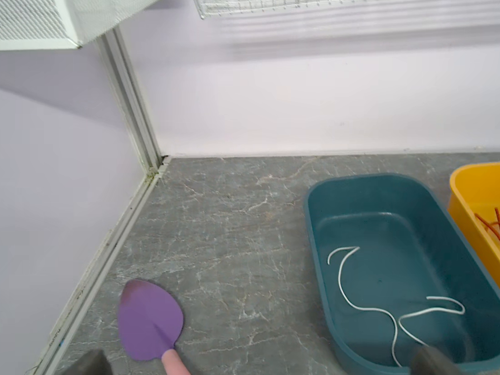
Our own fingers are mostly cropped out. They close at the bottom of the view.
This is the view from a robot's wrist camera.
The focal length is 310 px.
Aligning the TCP with the teal bin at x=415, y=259 requires a shift to the right.
To line the gripper up with the purple spatula, it needs to move 12.4cm left.
Along the gripper's pointing direction, the teal bin lies ahead of the fingertips by 25.3cm.
Along the tool axis, the purple spatula sits beyond the tool tip by 21.5cm.
